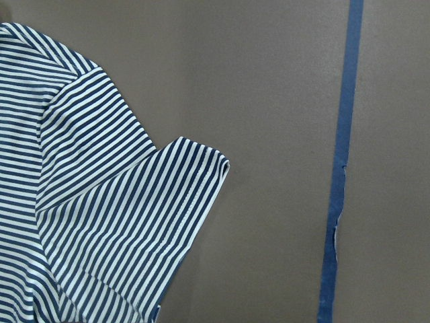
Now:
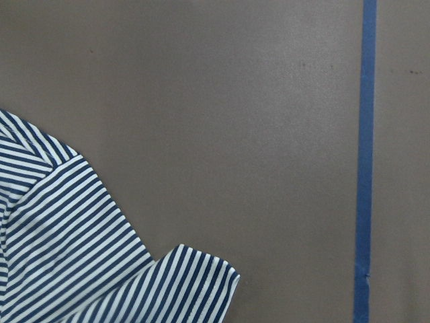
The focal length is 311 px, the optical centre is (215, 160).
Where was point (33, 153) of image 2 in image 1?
[62, 66]
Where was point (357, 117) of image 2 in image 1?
[345, 29]
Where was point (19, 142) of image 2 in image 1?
[51, 58]
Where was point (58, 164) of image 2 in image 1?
[82, 74]
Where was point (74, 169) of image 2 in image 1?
[95, 78]
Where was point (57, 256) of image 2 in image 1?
[80, 147]
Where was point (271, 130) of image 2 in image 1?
[264, 43]
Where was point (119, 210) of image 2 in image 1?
[131, 111]
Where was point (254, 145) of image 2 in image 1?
[249, 56]
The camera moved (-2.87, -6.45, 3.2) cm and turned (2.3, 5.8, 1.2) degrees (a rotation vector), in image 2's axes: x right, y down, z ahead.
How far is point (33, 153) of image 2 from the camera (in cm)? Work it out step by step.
Same point in image 1: (62, 66)
Lens distortion: small
With the camera's turn undone = (62, 66) rotated by (-2.3, -5.8, -1.2) degrees = (21, 78)
Disparity in y = 78 − 153 = -75 px
Pixels from centre = 78 − 160 = -82 px
Depth = (focal length × move down − pixels from centre × move ahead) ÷ disparity = (311 × (-6.45) − (-82) × 3.2) ÷ (-75) = (-2005.95 − (-262.4)) ÷ (-75) = -1743.55 ÷ (-75) = 23.2 cm
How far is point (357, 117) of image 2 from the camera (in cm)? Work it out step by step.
Same point in image 1: (345, 29)
Lens distortion: small
With the camera's turn undone = (345, 29) rotated by (-2.3, -5.8, -1.2) degrees = (305, 46)
Disparity in y = 46 − 117 = -71 px
Pixels from centre = 46 − 160 = -114 px
Depth = (focal length × move down − pixels from centre × move ahead) ÷ disparity = (311 × (-6.45) − (-114) × 3.2) ÷ (-71) = (-2005.95 − (-364.8)) ÷ (-71) = -1641.15 ÷ (-71) = 23.1 cm
